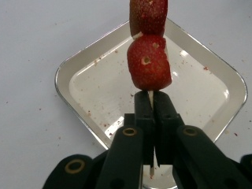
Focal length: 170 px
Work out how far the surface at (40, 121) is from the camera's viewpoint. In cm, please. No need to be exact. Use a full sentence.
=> The surface at (40, 121) appears at a camera distance of 16 centimetres.
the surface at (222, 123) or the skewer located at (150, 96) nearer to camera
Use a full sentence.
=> The surface at (222, 123) and the skewer located at (150, 96) differ in depth, and the closer of them is the skewer located at (150, 96).
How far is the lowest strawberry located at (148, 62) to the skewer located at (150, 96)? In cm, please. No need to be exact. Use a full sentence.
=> The distance separating the lowest strawberry located at (148, 62) and the skewer located at (150, 96) is roughly 2 centimetres.
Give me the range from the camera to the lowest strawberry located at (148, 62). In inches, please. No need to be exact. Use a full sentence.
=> The camera sees the lowest strawberry located at (148, 62) at a depth of 3 inches.
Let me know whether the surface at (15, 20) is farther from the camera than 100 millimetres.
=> Yes.
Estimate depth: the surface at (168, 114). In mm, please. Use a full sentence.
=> The surface at (168, 114) has a depth from the camera of 79 millimetres.
